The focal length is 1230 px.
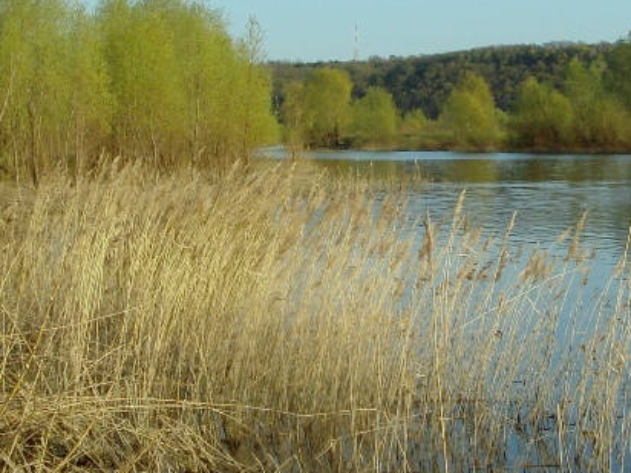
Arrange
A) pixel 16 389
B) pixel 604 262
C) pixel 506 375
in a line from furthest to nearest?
1. pixel 604 262
2. pixel 506 375
3. pixel 16 389

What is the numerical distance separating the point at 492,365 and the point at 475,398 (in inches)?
28.3

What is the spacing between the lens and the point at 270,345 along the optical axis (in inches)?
324

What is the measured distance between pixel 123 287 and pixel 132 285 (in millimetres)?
246

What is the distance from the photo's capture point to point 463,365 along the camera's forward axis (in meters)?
8.38

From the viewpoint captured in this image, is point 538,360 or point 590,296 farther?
point 590,296

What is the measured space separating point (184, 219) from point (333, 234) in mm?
1160

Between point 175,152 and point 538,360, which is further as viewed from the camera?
point 175,152

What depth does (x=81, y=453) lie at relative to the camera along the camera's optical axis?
6.69 meters

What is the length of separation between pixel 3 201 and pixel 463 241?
417 centimetres

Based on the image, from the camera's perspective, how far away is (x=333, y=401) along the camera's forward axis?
7.75 metres

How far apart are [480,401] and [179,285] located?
6.80 feet

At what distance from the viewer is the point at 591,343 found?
784 cm

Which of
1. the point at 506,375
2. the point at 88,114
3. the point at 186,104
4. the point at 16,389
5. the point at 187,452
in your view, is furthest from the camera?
the point at 186,104

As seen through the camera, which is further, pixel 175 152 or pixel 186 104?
pixel 186 104

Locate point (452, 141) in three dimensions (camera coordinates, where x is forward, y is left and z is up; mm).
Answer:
(73451, -8193, 5673)

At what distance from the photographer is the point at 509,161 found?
57209 mm

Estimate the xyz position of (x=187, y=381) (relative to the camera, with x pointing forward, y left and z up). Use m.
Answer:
(7.94, 0.80, -0.92)

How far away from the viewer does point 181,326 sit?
26.3 feet

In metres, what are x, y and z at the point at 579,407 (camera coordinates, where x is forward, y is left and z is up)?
(7.52, -1.64, -1.07)

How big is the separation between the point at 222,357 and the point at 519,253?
7.33 ft

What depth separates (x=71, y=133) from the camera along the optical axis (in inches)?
454

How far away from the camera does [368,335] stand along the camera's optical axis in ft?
26.1
